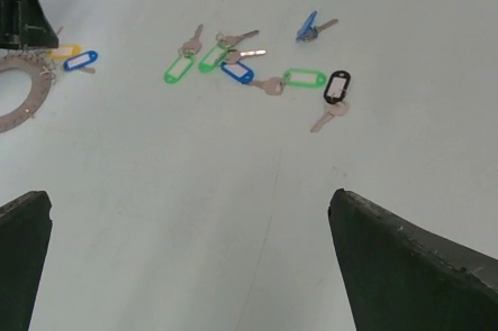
- In image terms, is the blue oblong plastic tag at (238, 72) left of the end effector? (Y/N)
- N
- How far forward of the tool tip is the blue oblong plastic tag at (238, 72), along the tool axis?
- 0.354 m
